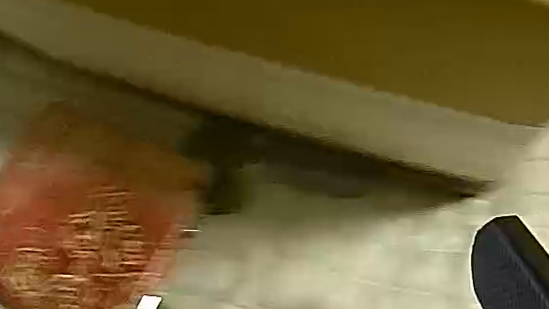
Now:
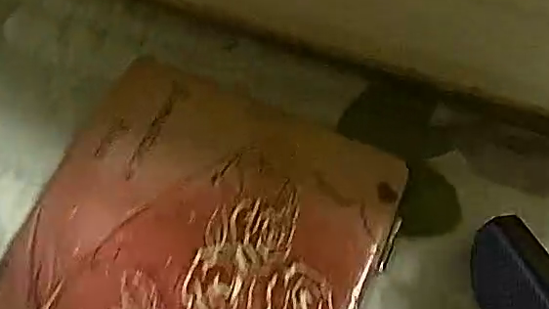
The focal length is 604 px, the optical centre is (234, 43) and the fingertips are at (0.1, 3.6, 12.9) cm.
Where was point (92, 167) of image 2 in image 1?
[20, 167]
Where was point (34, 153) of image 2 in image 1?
out of view
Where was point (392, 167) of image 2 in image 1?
[203, 170]
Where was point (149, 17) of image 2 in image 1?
[68, 75]
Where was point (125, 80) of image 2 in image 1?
[45, 115]
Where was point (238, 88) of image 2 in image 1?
[111, 121]
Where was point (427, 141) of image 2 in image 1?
[245, 156]
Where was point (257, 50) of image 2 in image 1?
[136, 98]
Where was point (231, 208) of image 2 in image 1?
[96, 191]
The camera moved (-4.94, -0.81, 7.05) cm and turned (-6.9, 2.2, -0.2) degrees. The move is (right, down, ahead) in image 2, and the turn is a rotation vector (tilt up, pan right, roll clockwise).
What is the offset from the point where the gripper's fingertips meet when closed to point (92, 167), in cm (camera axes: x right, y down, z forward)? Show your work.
Match in image 1: (20, 167)
Lens distortion: too large to triangulate
Estimated depth ≈ 12.0 cm
Right of the camera = (x - centre x) · depth / focal length = (92 - 234) · 12.0 / 604 = -2.8 cm
Down from the camera = (y - centre y) · depth / focal length = (167 - 43) · 12.0 / 604 = 2.5 cm
Offset = (right, down, depth) - fingertips = (-2.8, 2.5, 12.0) - (0.1, 3.6, 12.9) = (-2.9, -1.1, -0.9) cm
Would closing now pinch that exact spot? maybe
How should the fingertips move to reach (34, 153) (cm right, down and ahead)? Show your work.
Match in image 1: out of view, so can't triangulate
Estimated depth ≈ 12.6 cm
Right of the camera ≈ -4.4 cm
Down from the camera ≈ 2.4 cm
Offset = (right, down, depth) - fingertips = (-4.4, 2.4, 12.6) - (0.1, 3.6, 12.9) = (-4.5, -1.2, -0.3) cm
Would closing now pinch that exact spot? maybe
